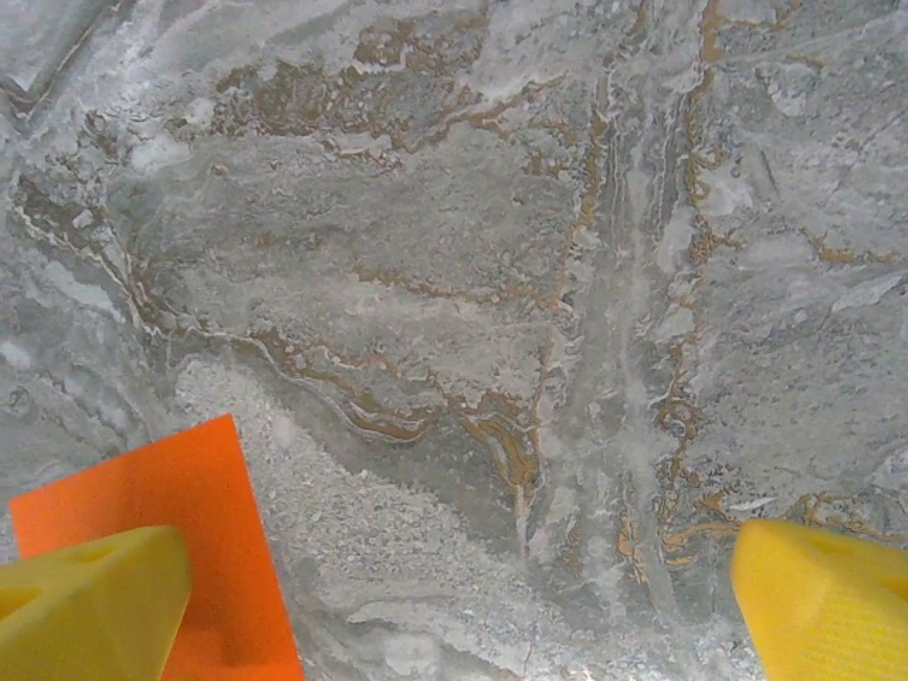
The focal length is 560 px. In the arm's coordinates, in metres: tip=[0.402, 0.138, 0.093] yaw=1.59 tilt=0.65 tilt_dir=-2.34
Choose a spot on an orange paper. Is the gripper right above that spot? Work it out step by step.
Orange paper: at (185, 481)
Going straight down, the gripper lands at: (586, 460)
Gap right in the picture ≈ -0.177 m
Gap up in the picture ≈ -0.024 m
Picture right, in the arm's axes = (cos(yaw), sin(yaw)) = (cos(1.59), sin(1.59)) = (-0.019, 1.000)
Picture up, in the arm's axes = (-sin(yaw), cos(yaw)) = (-1.000, -0.019)
Move = gap right × picture right + gap up × picture up = -0.177 × (-0.019, 1.000) + (-0.024) × (-1.000, -0.019) = (0.027, -0.177) m
New position = tip + move = (0.402, 0.138) + (0.027, -0.177) = (0.429, -0.039) m
Length of the move = √(0.027² + (-0.177)²) = 0.179 m
Lined up (within 0.02 m)? 0.179 ≥ 0.02, so no
